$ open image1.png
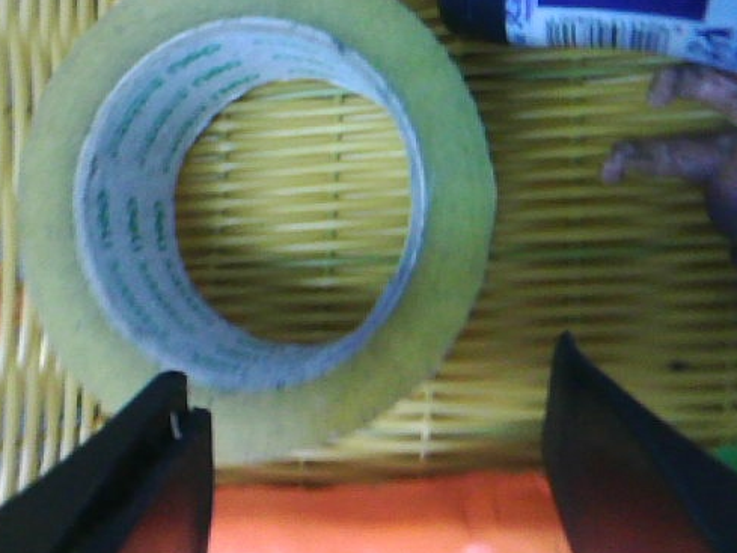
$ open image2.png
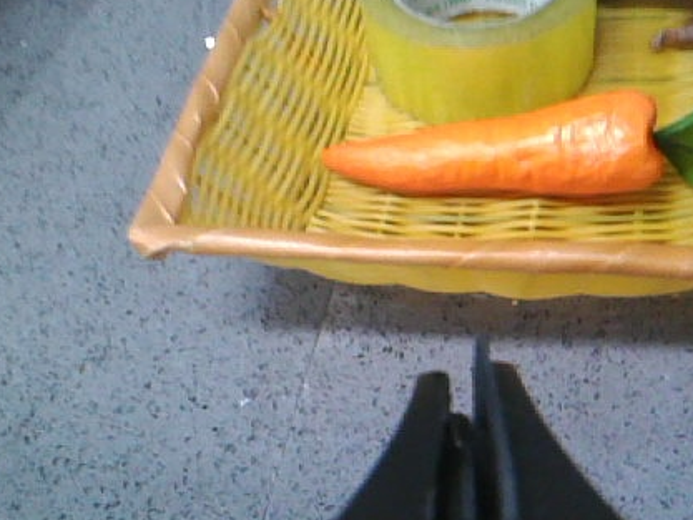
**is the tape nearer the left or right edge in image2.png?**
right

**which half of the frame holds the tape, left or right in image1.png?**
left

